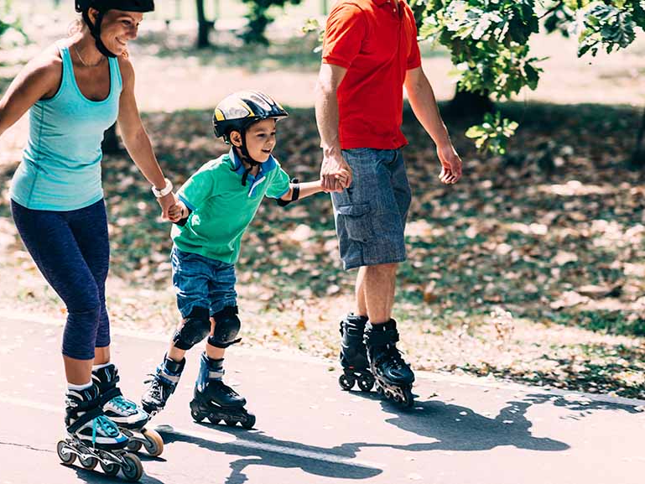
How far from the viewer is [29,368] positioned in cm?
615

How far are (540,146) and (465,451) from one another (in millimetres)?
7905

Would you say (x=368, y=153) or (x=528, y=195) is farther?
(x=528, y=195)

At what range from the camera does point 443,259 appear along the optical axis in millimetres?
9122

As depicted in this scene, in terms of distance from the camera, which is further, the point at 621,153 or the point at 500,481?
the point at 621,153

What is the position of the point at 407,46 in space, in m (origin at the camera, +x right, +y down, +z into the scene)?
(0.43, -0.99, 5.49)

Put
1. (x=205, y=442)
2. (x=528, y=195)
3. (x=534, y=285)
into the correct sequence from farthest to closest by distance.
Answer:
(x=528, y=195) → (x=534, y=285) → (x=205, y=442)

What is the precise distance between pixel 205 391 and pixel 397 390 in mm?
995

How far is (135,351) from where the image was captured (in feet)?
21.3

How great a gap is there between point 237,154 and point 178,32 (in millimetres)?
22801

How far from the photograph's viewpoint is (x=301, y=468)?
4820 millimetres

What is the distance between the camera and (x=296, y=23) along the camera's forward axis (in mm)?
27635

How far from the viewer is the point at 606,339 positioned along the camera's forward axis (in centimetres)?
710

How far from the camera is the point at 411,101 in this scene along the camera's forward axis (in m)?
5.78

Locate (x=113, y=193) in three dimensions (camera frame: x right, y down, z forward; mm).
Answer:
(-2178, -507, 11218)

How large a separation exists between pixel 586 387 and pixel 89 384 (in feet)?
9.34

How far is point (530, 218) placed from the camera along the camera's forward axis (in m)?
10.2

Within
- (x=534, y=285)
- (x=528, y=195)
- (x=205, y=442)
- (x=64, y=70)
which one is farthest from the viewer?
(x=528, y=195)

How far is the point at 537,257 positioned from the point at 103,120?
5.42 metres

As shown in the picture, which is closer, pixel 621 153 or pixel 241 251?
pixel 241 251

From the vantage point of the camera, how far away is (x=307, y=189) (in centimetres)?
525

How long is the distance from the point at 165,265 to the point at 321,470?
4456 mm

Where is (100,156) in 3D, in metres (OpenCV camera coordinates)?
(-0.96, -0.37, 4.66)
